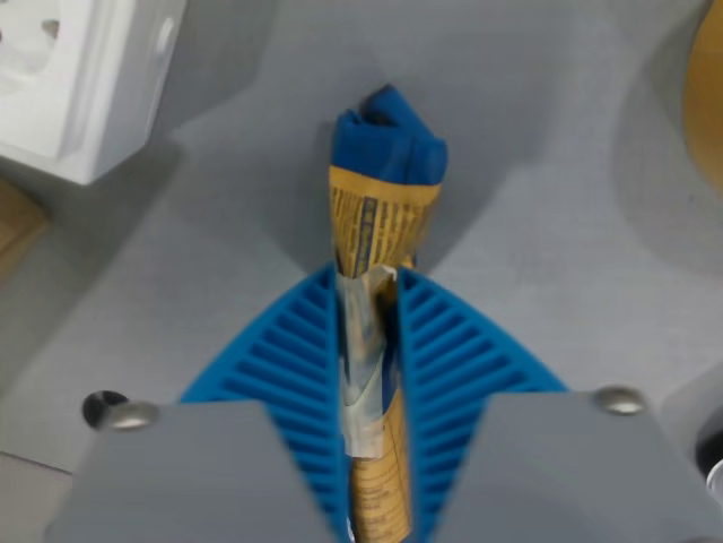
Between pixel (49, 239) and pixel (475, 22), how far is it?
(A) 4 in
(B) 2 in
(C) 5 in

C

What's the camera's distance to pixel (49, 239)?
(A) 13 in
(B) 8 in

B

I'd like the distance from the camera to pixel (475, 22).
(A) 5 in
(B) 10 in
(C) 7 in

C

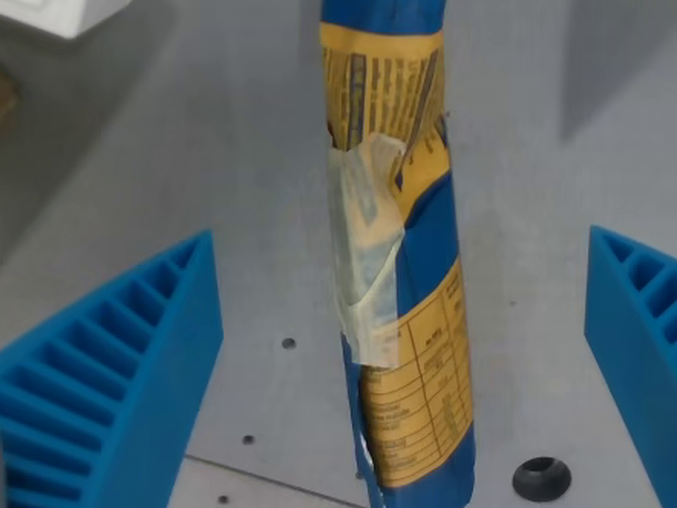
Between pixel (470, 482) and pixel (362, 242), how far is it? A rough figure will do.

4 in

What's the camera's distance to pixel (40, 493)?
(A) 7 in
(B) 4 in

B

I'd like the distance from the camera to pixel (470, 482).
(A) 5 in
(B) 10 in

B

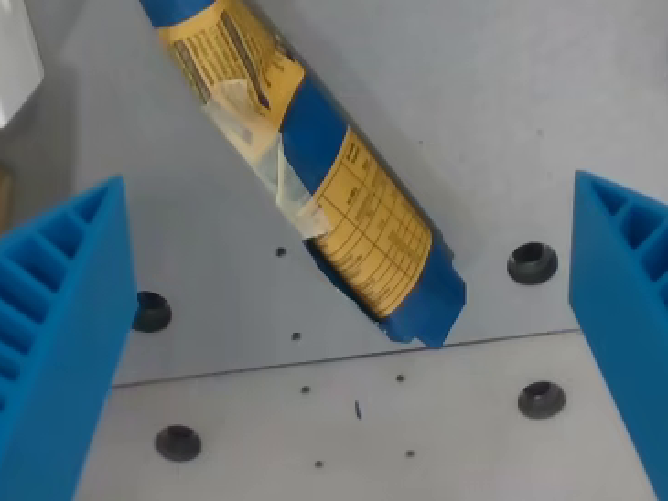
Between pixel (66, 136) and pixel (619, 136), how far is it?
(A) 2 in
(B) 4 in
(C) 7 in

C

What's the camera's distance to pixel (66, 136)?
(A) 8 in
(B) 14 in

B

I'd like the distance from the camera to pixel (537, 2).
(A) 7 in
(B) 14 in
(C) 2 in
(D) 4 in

B

